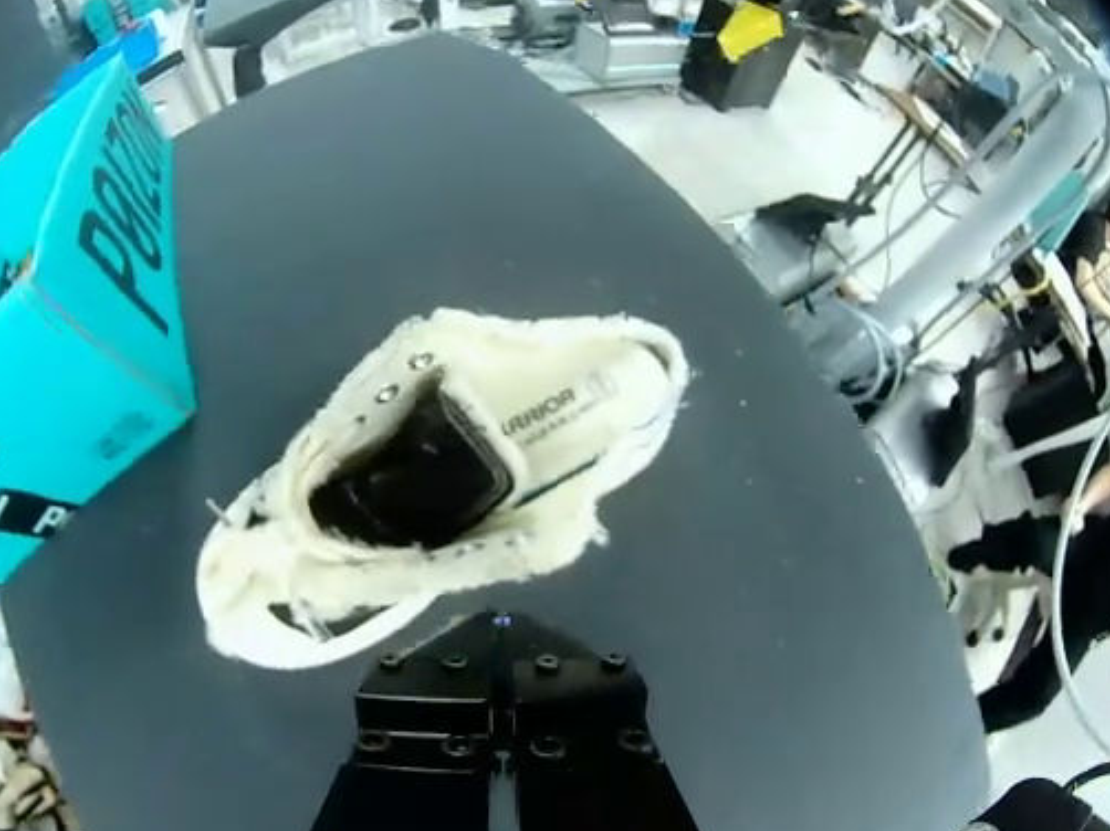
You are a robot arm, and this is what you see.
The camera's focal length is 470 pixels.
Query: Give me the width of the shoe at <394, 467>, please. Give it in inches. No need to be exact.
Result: 3 in
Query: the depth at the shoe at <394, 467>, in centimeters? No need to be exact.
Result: 17 cm
